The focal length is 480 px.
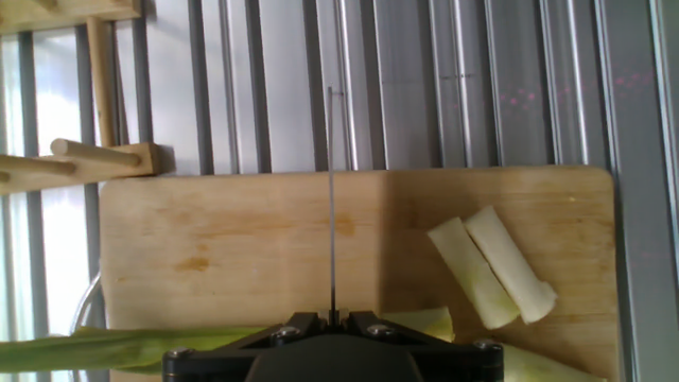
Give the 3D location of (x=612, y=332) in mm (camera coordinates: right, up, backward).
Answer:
(176, -95, -314)

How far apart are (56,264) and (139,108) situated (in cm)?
12.0

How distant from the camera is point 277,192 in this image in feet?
1.039

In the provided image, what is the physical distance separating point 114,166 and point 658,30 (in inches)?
14.91

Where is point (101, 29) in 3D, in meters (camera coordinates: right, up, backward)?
(-0.166, 0.108, -0.331)

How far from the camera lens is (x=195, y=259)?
0.315m

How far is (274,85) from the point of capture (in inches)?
13.17

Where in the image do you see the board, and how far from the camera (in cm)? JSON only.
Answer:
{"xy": [233, 233], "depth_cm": 31.6}

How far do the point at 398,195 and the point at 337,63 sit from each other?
0.102 metres

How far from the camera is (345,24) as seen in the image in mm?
337

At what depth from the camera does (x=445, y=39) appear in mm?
336

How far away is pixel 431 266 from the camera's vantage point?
1.033ft

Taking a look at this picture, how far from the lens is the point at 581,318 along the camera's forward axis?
12.37 inches

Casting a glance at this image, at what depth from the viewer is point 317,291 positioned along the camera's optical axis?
0.314 metres

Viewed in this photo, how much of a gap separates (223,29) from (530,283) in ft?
0.873
